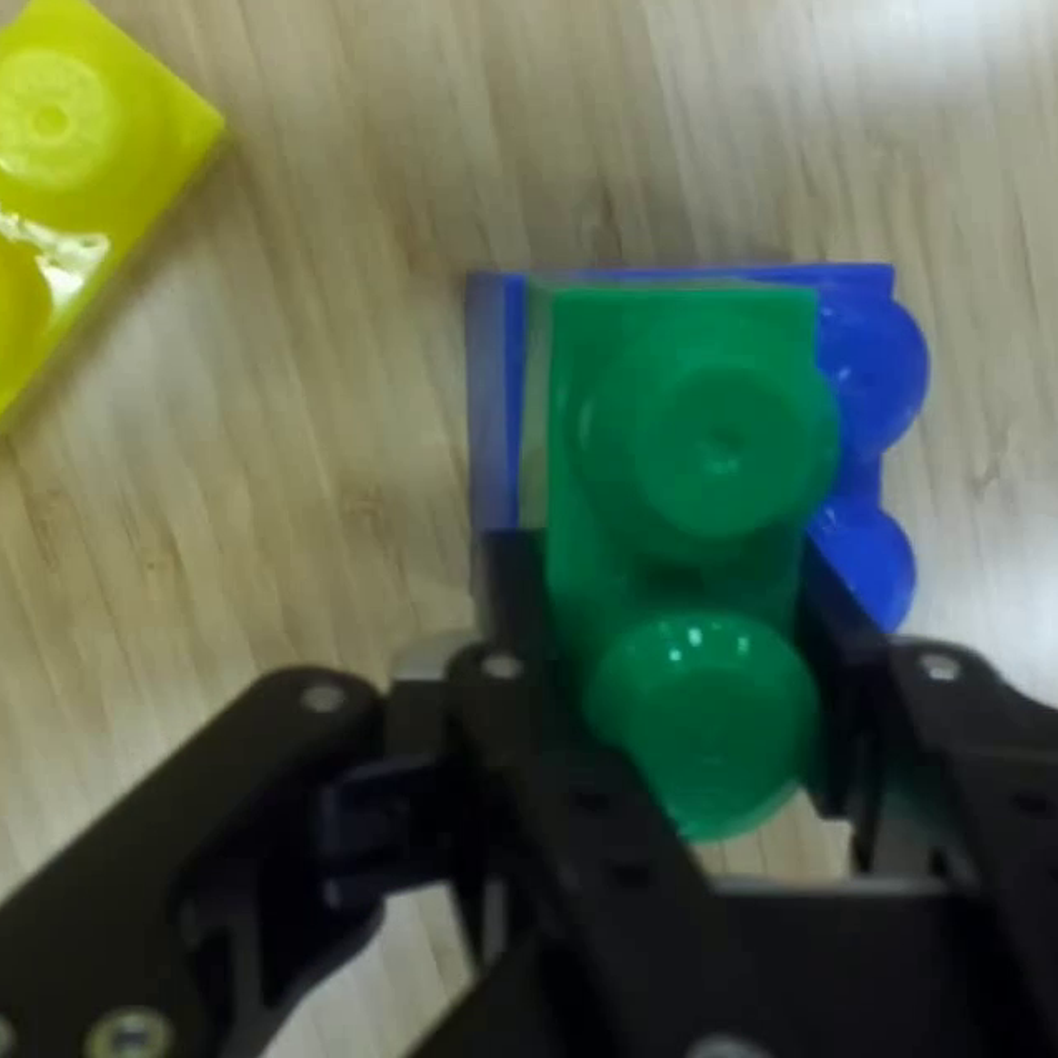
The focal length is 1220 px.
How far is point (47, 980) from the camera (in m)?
0.084
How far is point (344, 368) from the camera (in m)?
0.222
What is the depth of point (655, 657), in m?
0.132
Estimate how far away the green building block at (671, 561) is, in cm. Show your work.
Physical size ≈ 2.9 cm
Edge pixels: (544, 564), (801, 559)
Size in the image = sqrt((801 - 544)^2 + (564 - 559)^2) = 257 px
Depth = focal length * physical size / size in the image = 1220 * 2.9 / 257 = 13.8 cm
